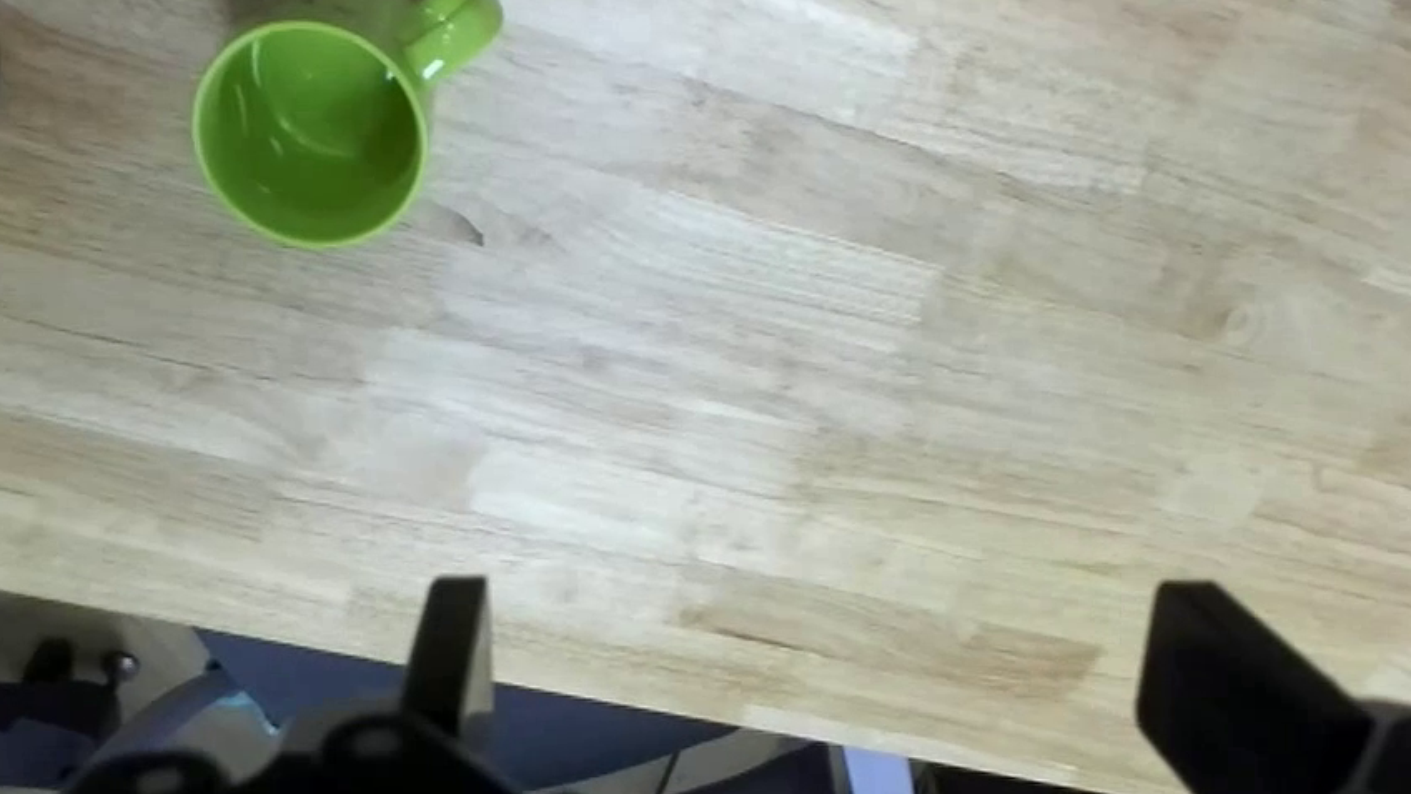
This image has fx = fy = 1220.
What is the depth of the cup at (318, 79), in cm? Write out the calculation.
Actual span ≈ 9.2 cm
Edges: (237, 38), (429, 135)
Span in the image = √((429 − 237)² + (135 − 38)²) = 215 px
Distance = focal length × actual span ÷ span in the image = 1220 × 9.2 ÷ 215 = 52.2 cm
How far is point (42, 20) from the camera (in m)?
0.511
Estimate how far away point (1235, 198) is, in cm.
58.3
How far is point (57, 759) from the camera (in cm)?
152.9
